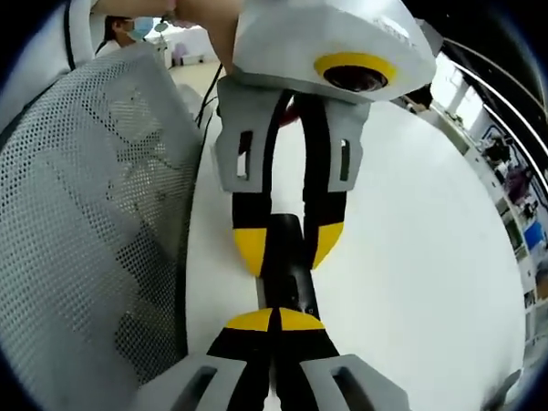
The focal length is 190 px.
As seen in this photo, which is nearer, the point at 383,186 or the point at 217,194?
the point at 217,194

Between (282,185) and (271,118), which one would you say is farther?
(282,185)

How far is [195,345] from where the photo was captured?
103mm

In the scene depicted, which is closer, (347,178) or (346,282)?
(347,178)

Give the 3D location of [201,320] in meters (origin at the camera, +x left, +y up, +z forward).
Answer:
(0.054, -0.085, 0.117)

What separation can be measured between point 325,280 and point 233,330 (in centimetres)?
10.2

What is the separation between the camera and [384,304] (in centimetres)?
14.5

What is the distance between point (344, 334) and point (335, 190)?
11.9 centimetres

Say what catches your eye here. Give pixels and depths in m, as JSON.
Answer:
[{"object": "remote", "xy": [285, 260], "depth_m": 0.146}]

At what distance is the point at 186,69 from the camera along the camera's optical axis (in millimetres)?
2380

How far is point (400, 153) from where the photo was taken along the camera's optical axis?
0.337 meters

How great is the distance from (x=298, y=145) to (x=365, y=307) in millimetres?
221

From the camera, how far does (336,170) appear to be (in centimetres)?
11.7

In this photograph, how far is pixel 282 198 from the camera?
0.200m

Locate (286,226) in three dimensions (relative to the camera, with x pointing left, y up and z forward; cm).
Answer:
(-1.1, -1.8, 16.5)

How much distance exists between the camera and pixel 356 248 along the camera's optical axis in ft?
0.587

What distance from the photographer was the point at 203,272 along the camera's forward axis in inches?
5.52

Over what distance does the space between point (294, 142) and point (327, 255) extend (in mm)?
169
